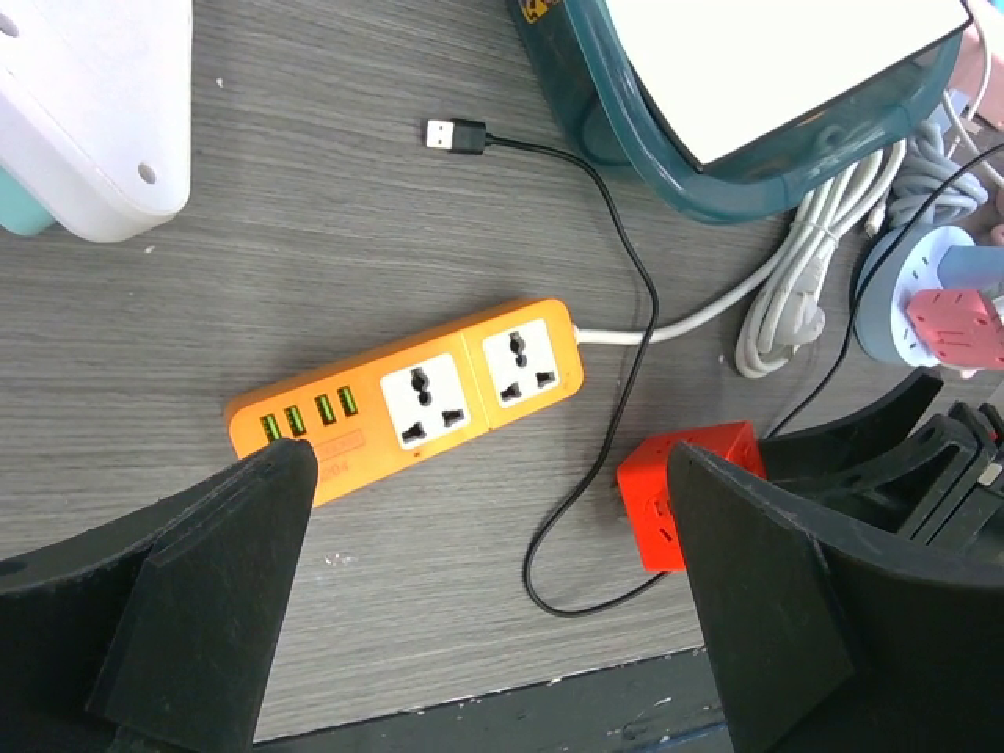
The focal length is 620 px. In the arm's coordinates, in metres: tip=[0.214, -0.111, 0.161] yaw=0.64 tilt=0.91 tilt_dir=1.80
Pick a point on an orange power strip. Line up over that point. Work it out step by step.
Orange power strip: pixel (410, 392)
Going straight down, the gripper lands at: (362, 406)
Gap right in the picture: about 0.021 m
Gap up in the picture: about 0.004 m
Picture right, in the arm's axes = (cos(yaw), sin(yaw)) = (cos(0.64), sin(0.64)) = (0.802, 0.597)
Picture up, in the arm's axes = (-sin(yaw), cos(yaw)) = (-0.597, 0.802)
Move = gap right * picture right + gap up * picture up = 0.021 * (0.802, 0.597) + 0.004 * (-0.597, 0.802) = (0.014, 0.016) m
New position = tip + move = (0.214, -0.111) + (0.014, 0.016) = (0.228, -0.095) m
Length of the move = sqrt(0.014^2 + 0.016^2) = 0.021 m
Lined up before moving (within 0.02 m)? 0.021 >= 0.02, so no
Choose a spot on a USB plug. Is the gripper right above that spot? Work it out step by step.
USB plug: pixel (454, 138)
Going straight down, the gripper lands at: (362, 406)
Gap right in the picture: about 0.050 m
Gap up in the picture: about 0.120 m
Picture right, in the arm's axes = (cos(yaw), sin(yaw)) = (cos(0.64), sin(0.64)) = (0.802, 0.597)
Picture up, in the arm's axes = (-sin(yaw), cos(yaw)) = (-0.597, 0.802)
Move = gap right * picture right + gap up * picture up = 0.050 * (0.802, 0.597) + 0.120 * (-0.597, 0.802) = (-0.032, 0.126) m
New position = tip + move = (0.214, -0.111) + (-0.032, 0.126) = (0.182, 0.015) m
Length of the move = sqrt((-0.032)^2 + 0.126^2) = 0.130 m
Lined up (within 0.02 m)? 0.130 >= 0.02, so no
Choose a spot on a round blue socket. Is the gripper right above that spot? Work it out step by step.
Round blue socket: pixel (926, 284)
Going straight down, the gripper lands at: (362, 406)
Gap right in the picture: about 0.384 m
Gap up in the picture: about 0.064 m
Picture right, in the arm's axes = (cos(yaw), sin(yaw)) = (cos(0.64), sin(0.64)) = (0.802, 0.597)
Picture up, in the arm's axes = (-sin(yaw), cos(yaw)) = (-0.597, 0.802)
Move = gap right * picture right + gap up * picture up = 0.384 * (0.802, 0.597) + 0.064 * (-0.597, 0.802) = (0.270, 0.281) m
New position = tip + move = (0.214, -0.111) + (0.270, 0.281) = (0.484, 0.170) m
Length of the move = sqrt(0.270^2 + 0.281^2) = 0.390 m
Lined up (within 0.02 m)? 0.390 >= 0.02, so no
